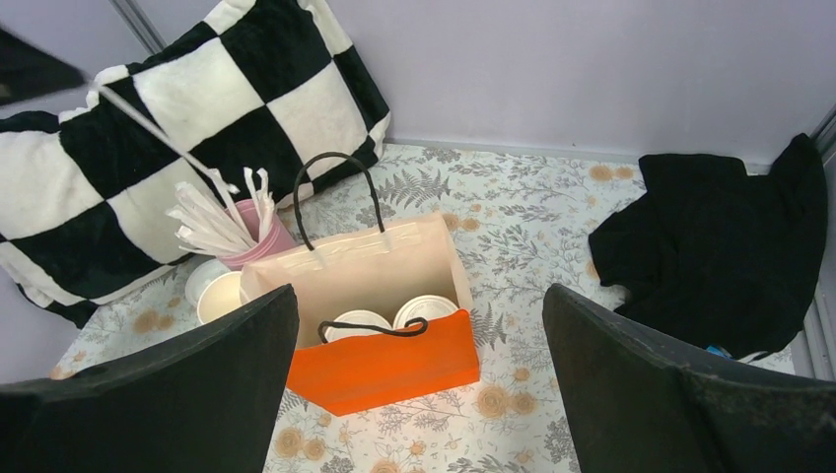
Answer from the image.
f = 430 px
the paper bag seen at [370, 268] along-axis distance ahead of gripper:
8 inches.
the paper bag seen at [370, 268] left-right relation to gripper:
Left.
